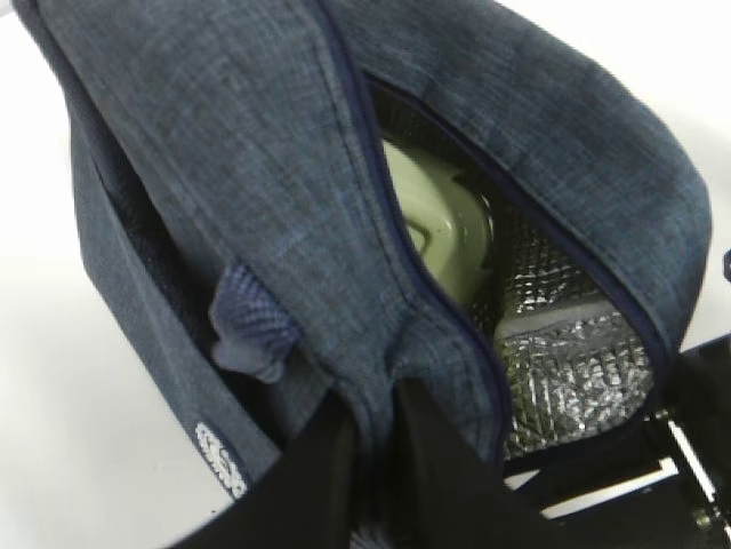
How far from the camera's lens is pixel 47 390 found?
0.258 m

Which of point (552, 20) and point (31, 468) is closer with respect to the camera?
point (31, 468)

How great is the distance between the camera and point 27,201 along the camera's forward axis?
30.9 centimetres

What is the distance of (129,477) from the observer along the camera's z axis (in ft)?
0.791

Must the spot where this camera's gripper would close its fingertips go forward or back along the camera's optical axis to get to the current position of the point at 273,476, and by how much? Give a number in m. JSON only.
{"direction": "back", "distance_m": 0.042}

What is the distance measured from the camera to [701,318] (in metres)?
0.300

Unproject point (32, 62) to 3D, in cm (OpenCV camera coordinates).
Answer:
(-21.3, -12.3, 36.3)

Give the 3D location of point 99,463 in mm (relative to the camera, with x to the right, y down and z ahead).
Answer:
(-114, 89, 244)

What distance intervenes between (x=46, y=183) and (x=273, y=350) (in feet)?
0.905

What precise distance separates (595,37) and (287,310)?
394 millimetres

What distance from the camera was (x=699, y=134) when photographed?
36.5 cm

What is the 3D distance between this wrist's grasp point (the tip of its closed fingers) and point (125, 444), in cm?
17.4

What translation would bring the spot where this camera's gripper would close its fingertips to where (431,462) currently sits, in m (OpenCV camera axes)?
(0.007, -0.005, -0.037)

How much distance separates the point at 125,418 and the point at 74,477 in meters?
0.030

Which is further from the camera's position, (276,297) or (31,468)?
(31,468)

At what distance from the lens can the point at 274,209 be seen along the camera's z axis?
9.7 cm

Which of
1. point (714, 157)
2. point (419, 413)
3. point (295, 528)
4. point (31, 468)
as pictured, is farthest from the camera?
point (714, 157)

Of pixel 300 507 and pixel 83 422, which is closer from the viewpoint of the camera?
pixel 300 507

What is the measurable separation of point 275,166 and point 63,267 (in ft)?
0.784

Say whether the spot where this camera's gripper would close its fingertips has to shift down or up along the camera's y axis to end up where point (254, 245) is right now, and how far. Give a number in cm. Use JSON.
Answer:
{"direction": "up", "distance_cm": 3.7}

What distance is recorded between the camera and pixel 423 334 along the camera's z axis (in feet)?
0.340

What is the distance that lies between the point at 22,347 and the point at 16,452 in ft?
0.162

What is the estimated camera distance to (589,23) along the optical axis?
413mm

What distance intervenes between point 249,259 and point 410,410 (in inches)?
1.49

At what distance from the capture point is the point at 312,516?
67 millimetres

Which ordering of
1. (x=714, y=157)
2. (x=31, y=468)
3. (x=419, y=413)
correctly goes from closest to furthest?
1. (x=419, y=413)
2. (x=31, y=468)
3. (x=714, y=157)

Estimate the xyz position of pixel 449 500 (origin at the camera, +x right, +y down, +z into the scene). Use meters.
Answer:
(0.011, 0.031, 0.072)
